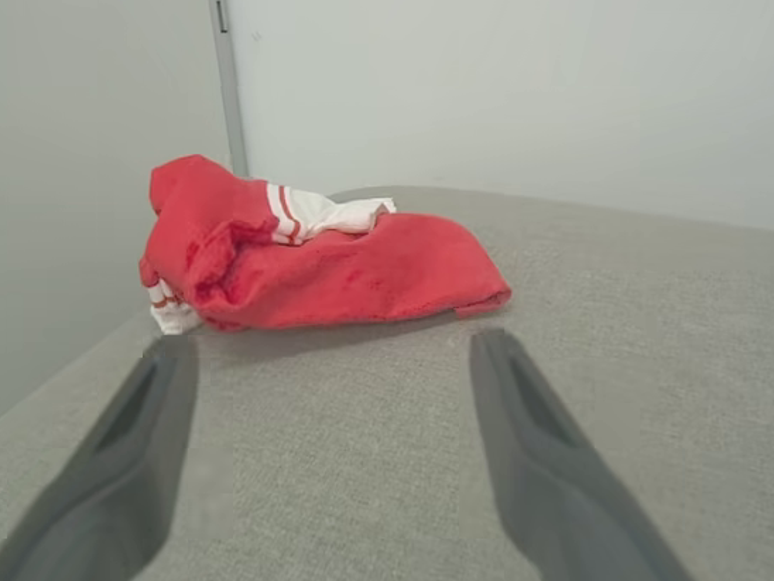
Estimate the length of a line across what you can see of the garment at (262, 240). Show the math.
True size: about 18.0 cm
Edges: (146, 246), (464, 230)
Size in pixels = sqrt((464 - 146)^2 + (246 - 230)^2) = 318 px
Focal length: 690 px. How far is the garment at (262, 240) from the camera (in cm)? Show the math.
Depth = focal length * true size / size in pixels = 690 * 18.0 / 318 = 39.1 cm
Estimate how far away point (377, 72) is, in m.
0.79
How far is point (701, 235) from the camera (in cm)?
46.4
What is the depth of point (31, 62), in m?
0.61
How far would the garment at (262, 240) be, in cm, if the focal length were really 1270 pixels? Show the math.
Depth = focal length * true size / size in pixels = 1270 * 18.0 / 318 = 71.9 cm
